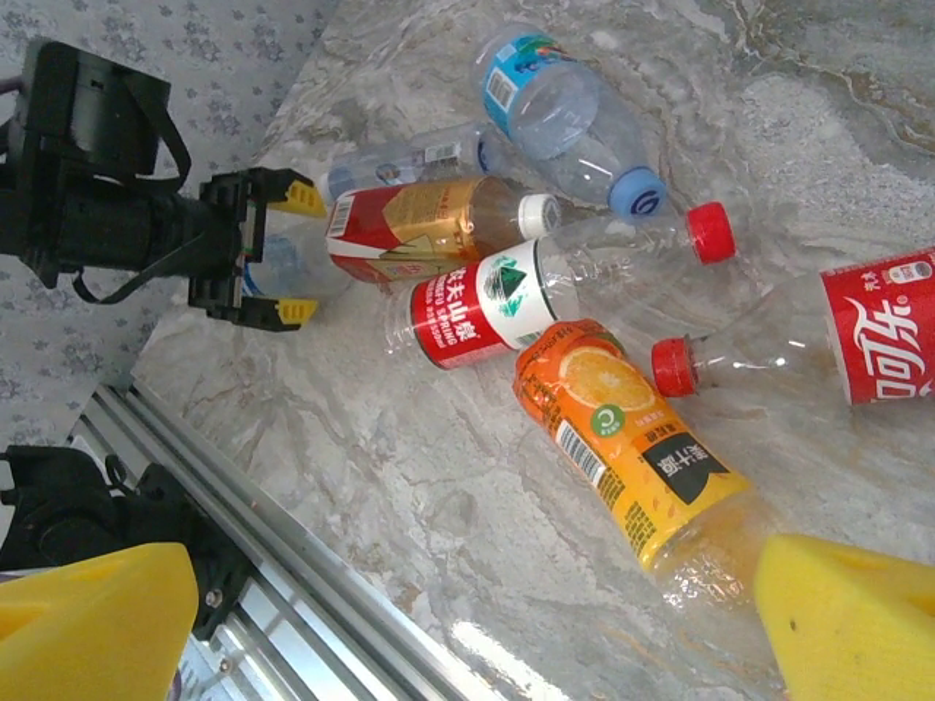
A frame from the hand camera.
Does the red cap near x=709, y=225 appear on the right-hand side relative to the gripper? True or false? true
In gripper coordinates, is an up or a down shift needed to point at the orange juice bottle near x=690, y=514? In the tool frame, the vertical direction toward the orange juice bottle near x=690, y=514 is down.
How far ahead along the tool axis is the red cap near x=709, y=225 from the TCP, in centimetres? Looking down the gripper's axis, the fingertips are behind the red cap near x=709, y=225 by 23.0 centimetres.
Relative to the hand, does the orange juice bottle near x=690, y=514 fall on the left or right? Compared with the jaws, the orange juice bottle near x=690, y=514 is off to the right.
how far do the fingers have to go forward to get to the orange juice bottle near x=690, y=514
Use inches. The fingertips would draw level with the orange juice bottle near x=690, y=514 after a forward move of 4.5 inches.
